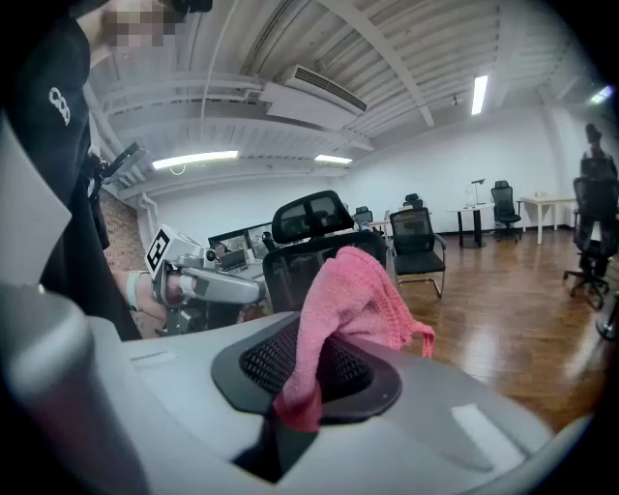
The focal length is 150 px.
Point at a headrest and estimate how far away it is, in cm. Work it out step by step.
Pixel: (319, 214)
Edge pixels: (304, 197), (314, 236)
Apparent span = √((314 − 304)² + (236 − 197)²) = 40 px
True span ≈ 16.1 cm
Distance from the camera = focal length × true span / apparent span = 150 × 16.1 / 40 = 60.4 cm
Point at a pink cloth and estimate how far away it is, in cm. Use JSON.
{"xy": [353, 298], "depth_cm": 9.1}
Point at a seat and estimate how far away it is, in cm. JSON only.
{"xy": [413, 236], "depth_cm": 155.2}
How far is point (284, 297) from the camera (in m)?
0.59
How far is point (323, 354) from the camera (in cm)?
8.6
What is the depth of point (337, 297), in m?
0.09
